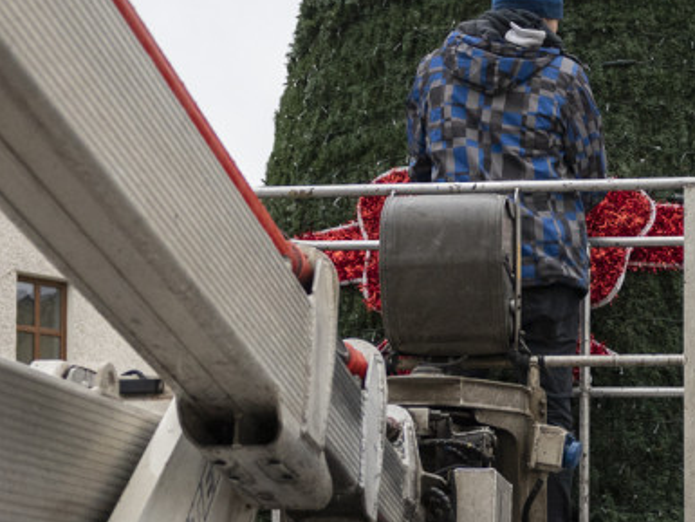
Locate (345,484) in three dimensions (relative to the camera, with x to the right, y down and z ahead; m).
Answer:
(0.00, 0.35, 2.61)

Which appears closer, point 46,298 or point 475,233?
point 475,233

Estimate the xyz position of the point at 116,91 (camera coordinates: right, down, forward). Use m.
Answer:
(-0.26, -0.19, 1.90)

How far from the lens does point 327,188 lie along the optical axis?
4.41 meters

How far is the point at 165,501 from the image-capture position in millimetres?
2353

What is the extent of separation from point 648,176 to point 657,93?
0.94ft

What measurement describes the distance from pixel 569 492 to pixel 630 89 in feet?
5.68

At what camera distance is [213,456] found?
7.54 feet

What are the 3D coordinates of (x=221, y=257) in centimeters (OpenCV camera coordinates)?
(-16, 0, 211)

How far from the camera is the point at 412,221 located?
3611mm

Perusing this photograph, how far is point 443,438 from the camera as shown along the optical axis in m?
3.44

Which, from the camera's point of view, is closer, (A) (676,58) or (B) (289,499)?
(B) (289,499)

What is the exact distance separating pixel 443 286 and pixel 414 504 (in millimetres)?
643

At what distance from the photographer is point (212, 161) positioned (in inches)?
83.3

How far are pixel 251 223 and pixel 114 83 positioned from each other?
39 centimetres

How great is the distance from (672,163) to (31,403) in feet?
12.1

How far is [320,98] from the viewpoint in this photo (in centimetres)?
615

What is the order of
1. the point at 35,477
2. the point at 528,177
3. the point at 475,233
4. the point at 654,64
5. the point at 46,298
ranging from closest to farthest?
the point at 35,477, the point at 475,233, the point at 528,177, the point at 654,64, the point at 46,298

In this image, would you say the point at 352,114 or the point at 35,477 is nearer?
the point at 35,477

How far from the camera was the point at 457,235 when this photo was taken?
356 cm

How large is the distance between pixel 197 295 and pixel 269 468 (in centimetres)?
41

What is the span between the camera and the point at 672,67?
5.67 meters

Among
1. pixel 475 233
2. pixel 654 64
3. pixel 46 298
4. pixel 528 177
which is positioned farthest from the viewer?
pixel 46 298
